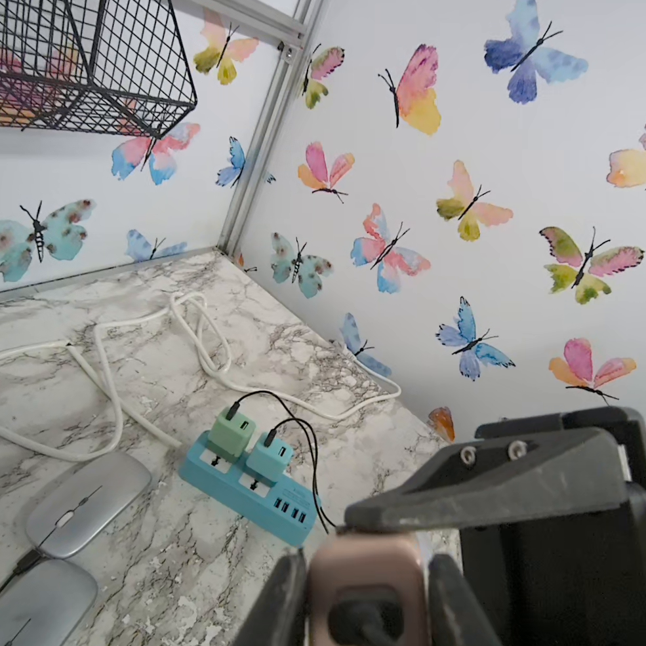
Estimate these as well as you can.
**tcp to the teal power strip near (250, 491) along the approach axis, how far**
About 29.1 centimeters.

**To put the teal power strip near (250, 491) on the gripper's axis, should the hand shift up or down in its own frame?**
Down.

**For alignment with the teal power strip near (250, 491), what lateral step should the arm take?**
Left 12.0 centimeters.

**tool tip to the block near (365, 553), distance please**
About 1.2 centimeters.

